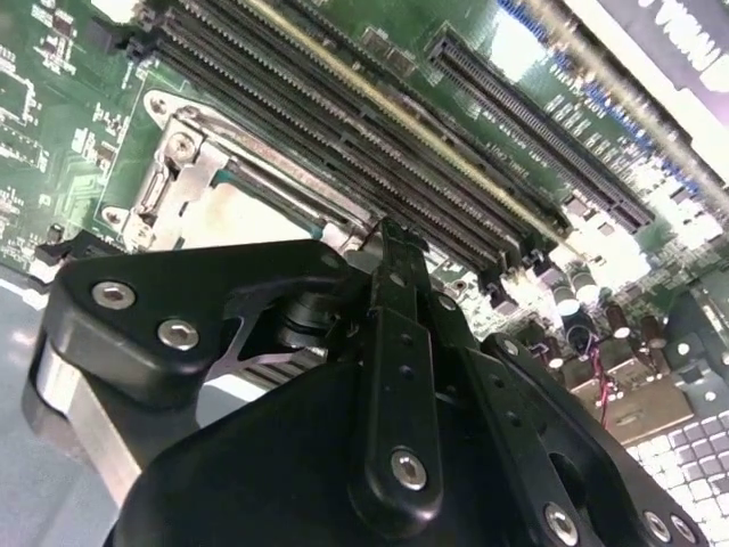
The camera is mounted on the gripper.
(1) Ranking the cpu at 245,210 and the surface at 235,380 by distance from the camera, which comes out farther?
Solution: surface at 235,380
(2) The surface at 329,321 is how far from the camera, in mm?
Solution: 111
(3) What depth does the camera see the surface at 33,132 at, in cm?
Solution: 15.6
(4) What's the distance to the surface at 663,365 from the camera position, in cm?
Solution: 17.9
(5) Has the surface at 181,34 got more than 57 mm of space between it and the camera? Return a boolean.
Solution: true
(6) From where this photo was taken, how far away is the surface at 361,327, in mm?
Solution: 101
